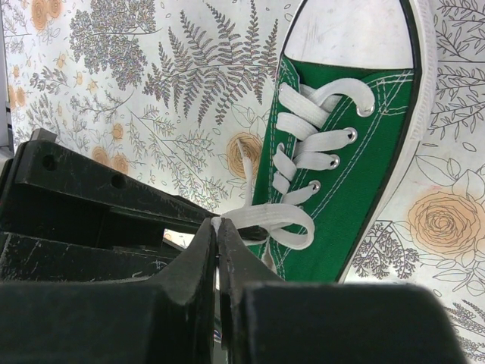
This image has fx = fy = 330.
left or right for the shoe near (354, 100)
Right.

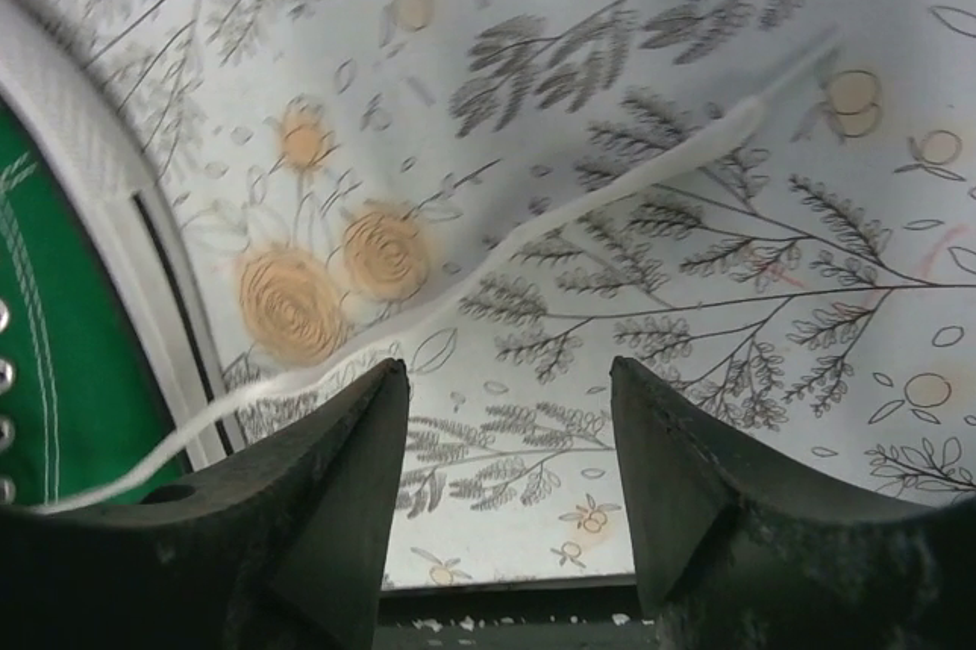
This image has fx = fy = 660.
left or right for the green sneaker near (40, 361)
Left.

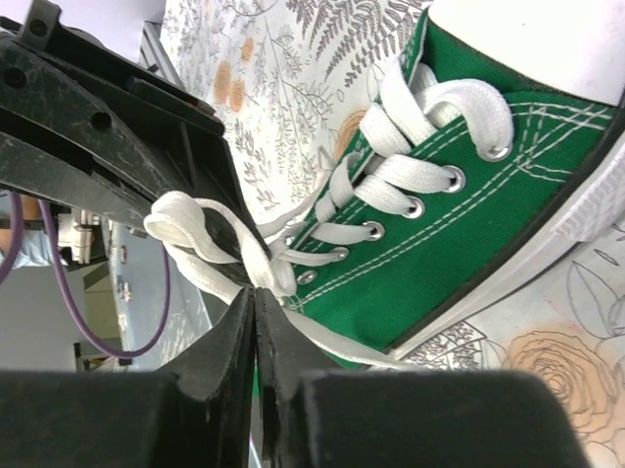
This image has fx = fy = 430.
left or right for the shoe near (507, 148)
Right.

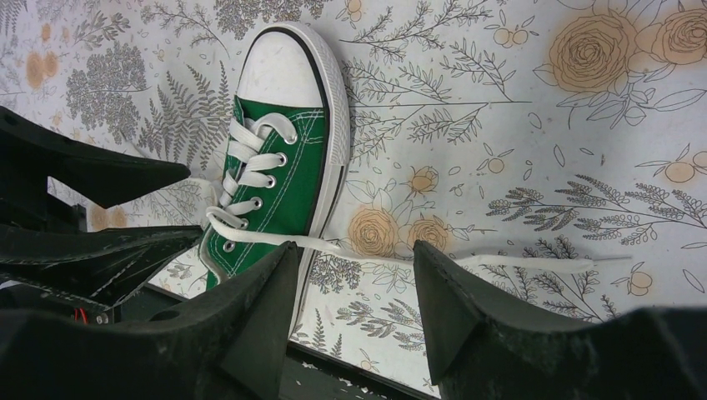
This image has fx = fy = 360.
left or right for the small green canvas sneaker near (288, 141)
Left.

